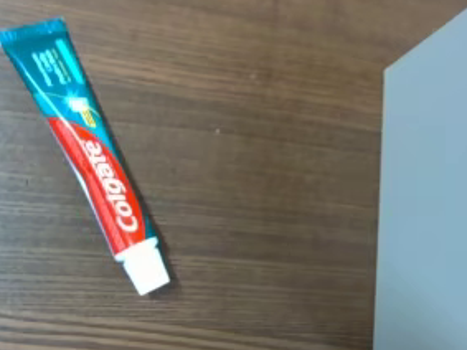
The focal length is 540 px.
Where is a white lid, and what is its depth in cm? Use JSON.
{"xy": [144, 263], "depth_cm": 25.0}
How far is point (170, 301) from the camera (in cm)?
26.9
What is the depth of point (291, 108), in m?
0.298
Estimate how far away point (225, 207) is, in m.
0.282
